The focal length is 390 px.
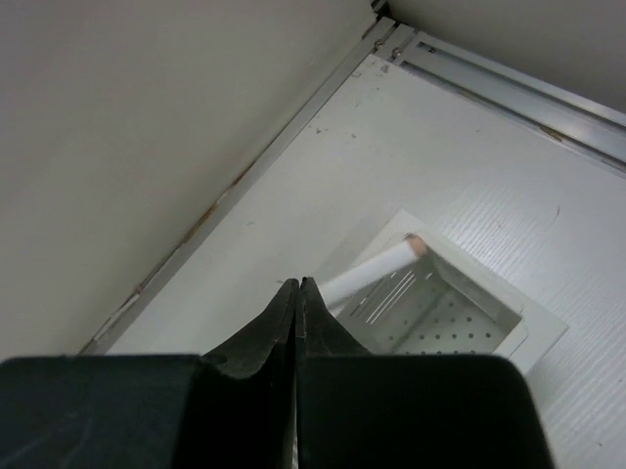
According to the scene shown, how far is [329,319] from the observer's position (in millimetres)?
101

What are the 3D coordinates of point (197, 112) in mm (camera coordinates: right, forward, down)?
(-121, 397, -128)

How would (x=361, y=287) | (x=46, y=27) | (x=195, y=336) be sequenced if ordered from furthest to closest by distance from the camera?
(x=195, y=336)
(x=46, y=27)
(x=361, y=287)

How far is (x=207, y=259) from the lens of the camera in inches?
17.57

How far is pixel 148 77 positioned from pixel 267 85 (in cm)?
13.3

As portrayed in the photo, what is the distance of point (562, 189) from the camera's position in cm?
31.9

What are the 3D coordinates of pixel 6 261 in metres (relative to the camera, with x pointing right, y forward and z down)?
(-0.290, 0.359, 0.023)

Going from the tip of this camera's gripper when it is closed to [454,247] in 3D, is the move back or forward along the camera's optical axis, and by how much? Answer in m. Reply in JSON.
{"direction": "forward", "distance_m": 0.062}

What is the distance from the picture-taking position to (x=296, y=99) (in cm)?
47.2

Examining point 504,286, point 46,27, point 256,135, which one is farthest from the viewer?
point 256,135

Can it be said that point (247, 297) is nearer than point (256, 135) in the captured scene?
Yes

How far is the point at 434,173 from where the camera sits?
36.9cm

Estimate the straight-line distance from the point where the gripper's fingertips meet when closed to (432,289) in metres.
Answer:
0.191

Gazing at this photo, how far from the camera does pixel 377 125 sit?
413mm

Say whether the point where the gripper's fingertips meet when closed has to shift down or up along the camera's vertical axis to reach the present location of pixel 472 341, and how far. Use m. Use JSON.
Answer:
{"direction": "down", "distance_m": 0.059}

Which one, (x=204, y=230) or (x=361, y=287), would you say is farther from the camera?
(x=204, y=230)

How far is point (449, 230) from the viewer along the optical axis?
34.5 centimetres

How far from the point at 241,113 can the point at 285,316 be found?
37.3cm

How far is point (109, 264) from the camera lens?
0.436 metres

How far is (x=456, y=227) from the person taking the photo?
0.344 metres

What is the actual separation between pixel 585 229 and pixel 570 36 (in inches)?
6.56

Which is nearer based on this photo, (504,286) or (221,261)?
(504,286)

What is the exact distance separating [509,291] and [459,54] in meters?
0.326

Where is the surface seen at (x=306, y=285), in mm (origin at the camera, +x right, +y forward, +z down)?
(-3, 134, 17)

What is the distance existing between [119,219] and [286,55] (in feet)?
0.835

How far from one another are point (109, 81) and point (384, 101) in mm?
268

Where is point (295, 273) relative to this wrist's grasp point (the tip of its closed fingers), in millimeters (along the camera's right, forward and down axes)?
(-14, 244, 17)
